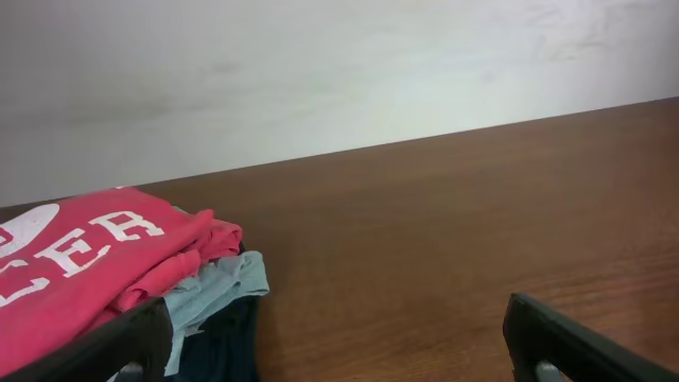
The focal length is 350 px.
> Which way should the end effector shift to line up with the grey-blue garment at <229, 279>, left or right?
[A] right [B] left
[B]
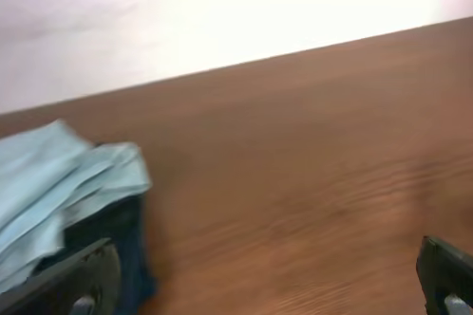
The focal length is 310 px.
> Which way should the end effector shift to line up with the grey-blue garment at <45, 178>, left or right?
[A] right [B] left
[B]
